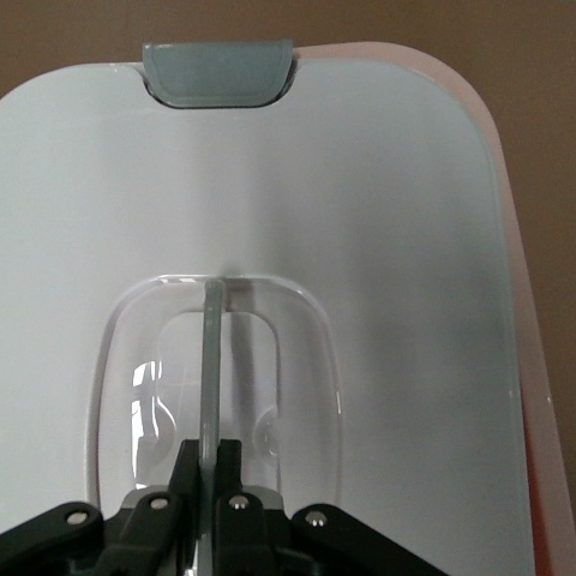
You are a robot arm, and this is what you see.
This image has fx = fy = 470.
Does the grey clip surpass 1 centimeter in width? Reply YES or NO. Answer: YES
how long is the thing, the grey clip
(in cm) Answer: 6.3 centimeters
